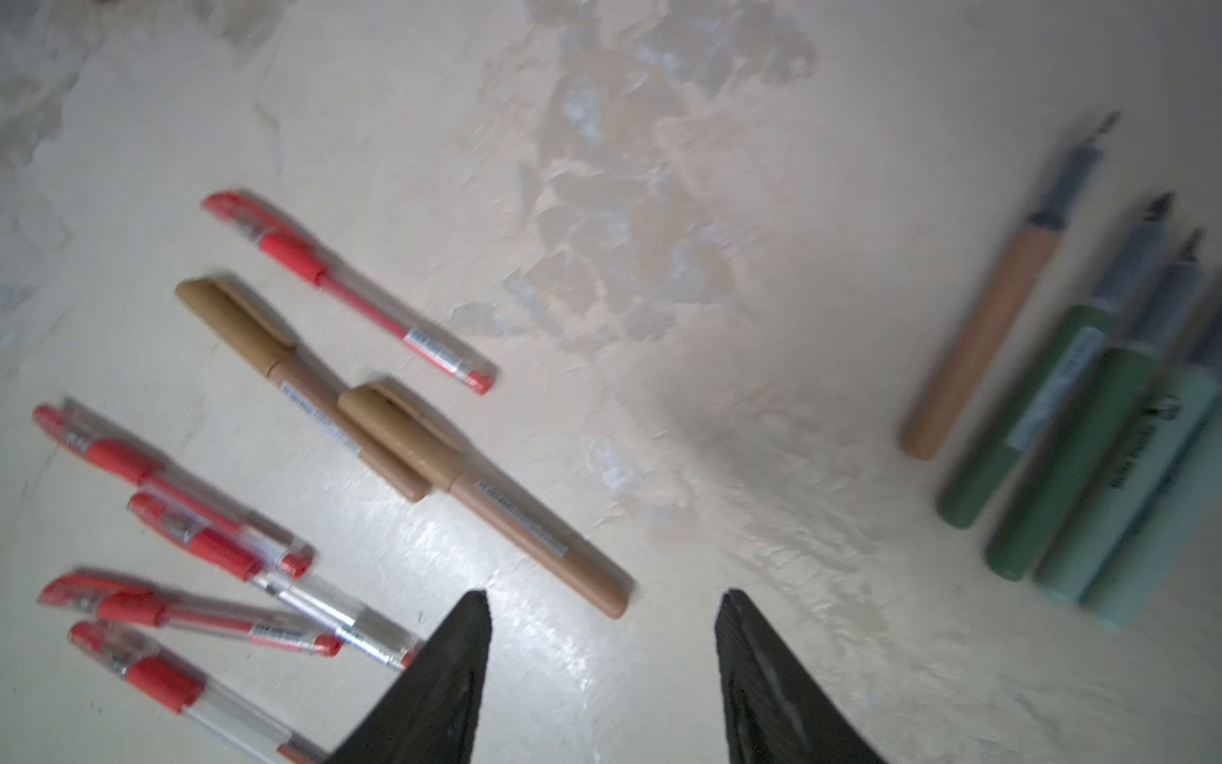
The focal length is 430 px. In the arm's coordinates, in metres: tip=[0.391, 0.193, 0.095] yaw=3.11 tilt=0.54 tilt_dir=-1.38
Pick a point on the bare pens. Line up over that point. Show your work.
Bare pens: pixel (1032, 424)
Spot straight below the gripper: (625, 524)
Error right in the image ≈ 0.136 m
Error up in the image ≈ 0.037 m
Image right, in the arm's axes = (cos(yaw), sin(yaw)) = (cos(3.11), sin(3.11)) = (-1.000, 0.032)
Image up, in the arm's axes = (-sin(yaw), cos(yaw)) = (-0.032, -1.000)
Move = error right × image right + error up × image up = 0.136 × (-1.000, 0.032) + 0.037 × (-0.032, -1.000) = (-0.137, -0.033) m
New position = tip + move = (0.391, 0.193) + (-0.137, -0.033) = (0.254, 0.160) m
Distance to move = √((-0.137)² + (-0.033)²) = 0.141 m
Lined up already (within 0.02 m)? 0.141 ≥ 0.02, so no
